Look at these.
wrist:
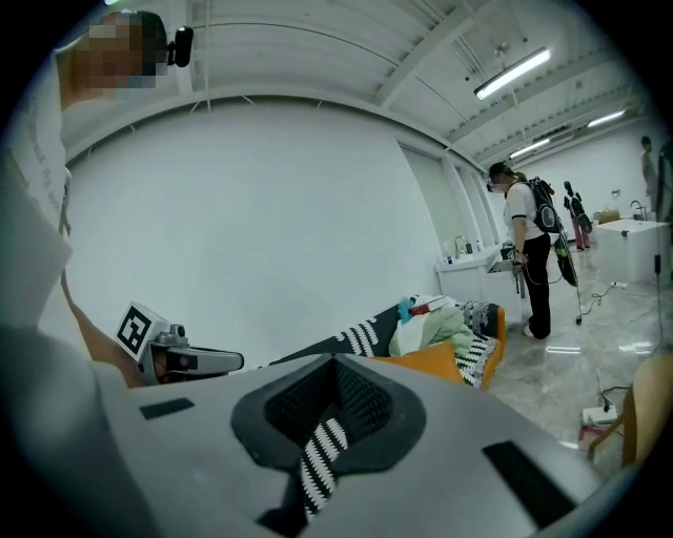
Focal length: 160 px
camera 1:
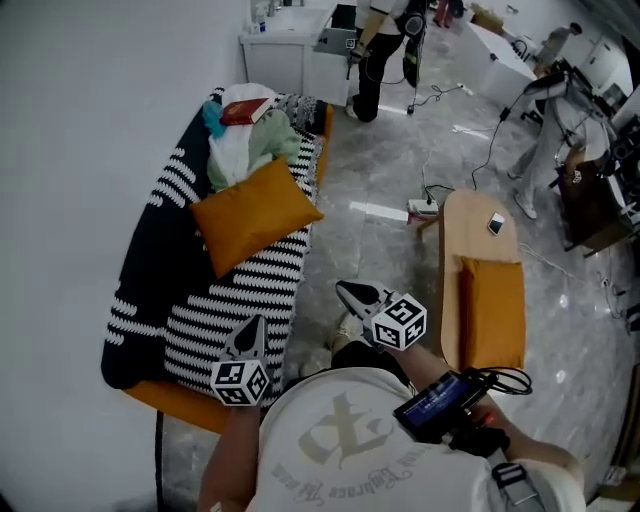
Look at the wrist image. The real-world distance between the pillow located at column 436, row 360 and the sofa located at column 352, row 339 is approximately 49.2 centimeters.
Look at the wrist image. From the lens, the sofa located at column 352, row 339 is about 94.0 centimeters away.
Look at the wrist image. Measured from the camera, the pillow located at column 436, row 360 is 59.6 centimeters away.
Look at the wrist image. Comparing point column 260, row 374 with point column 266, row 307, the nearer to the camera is point column 260, row 374.
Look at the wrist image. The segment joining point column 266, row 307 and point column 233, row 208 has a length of 63.0 centimeters.
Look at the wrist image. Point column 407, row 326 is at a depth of 94.9 centimeters.
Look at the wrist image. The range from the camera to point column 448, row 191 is 241.0 centimeters.
